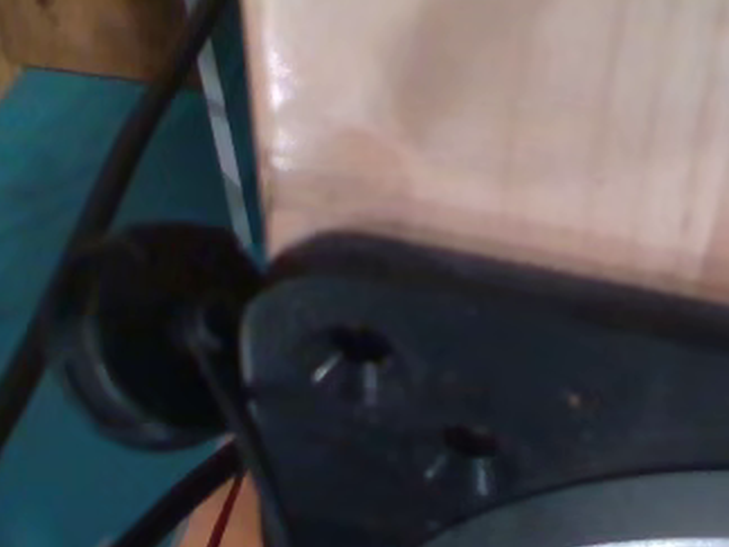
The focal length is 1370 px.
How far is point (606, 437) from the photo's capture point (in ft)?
0.441

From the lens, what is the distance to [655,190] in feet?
0.388

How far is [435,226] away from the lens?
0.422 ft

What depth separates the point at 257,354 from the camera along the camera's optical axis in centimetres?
14.3

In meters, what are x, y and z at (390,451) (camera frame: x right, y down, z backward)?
(0.003, 0.019, -0.147)

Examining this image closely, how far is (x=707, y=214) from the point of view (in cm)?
11.9

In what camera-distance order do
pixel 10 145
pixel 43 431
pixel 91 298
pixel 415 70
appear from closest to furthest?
1. pixel 415 70
2. pixel 91 298
3. pixel 43 431
4. pixel 10 145

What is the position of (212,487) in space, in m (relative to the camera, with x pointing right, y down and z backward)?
(-0.027, 0.039, -0.248)

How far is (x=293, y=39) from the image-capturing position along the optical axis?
0.389ft

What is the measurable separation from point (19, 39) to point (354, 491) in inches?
42.36

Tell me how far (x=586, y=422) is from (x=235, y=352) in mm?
40

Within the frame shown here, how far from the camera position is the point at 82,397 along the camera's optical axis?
148 millimetres

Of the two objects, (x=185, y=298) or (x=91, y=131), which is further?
(x=91, y=131)

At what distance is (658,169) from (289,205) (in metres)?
0.036

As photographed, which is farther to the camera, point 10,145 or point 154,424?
point 10,145

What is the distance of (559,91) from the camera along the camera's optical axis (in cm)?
11.4

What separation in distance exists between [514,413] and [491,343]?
1.0 cm

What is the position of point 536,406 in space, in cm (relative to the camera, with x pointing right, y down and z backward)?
(1.7, 1.3, -13.4)

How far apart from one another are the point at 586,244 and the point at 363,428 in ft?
0.115

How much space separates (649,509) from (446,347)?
2.6 cm

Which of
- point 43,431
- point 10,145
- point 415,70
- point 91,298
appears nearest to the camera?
point 415,70

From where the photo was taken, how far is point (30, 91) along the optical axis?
1185mm

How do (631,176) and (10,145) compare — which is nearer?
(631,176)
